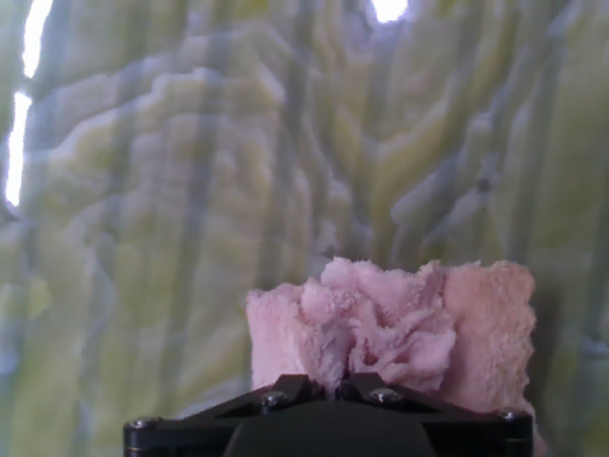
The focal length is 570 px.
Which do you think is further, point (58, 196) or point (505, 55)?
point (58, 196)

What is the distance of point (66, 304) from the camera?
0.29 meters

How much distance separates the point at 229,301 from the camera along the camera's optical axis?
28.4 cm

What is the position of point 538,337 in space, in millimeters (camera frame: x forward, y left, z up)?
(272, -113, -52)

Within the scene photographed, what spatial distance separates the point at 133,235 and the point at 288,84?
0.10 m

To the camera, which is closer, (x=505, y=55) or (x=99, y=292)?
(x=505, y=55)

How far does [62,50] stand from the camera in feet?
0.94

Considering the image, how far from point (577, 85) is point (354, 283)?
0.15 meters

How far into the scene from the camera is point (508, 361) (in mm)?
199

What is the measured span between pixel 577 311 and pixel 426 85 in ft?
0.43

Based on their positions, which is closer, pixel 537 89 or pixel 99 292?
pixel 537 89

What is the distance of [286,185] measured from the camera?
0.916 feet

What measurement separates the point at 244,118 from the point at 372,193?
0.07 meters

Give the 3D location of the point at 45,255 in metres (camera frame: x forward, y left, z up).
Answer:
(0.290, 0.126, -0.013)

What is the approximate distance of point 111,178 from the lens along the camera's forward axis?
0.938 feet

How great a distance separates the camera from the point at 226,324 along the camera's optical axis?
0.933ft

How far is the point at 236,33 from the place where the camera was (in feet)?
0.91

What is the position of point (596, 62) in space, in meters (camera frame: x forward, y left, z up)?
(0.265, -0.139, 0.079)

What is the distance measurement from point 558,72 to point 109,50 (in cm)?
21.6

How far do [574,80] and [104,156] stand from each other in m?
0.23

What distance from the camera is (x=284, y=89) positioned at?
277mm
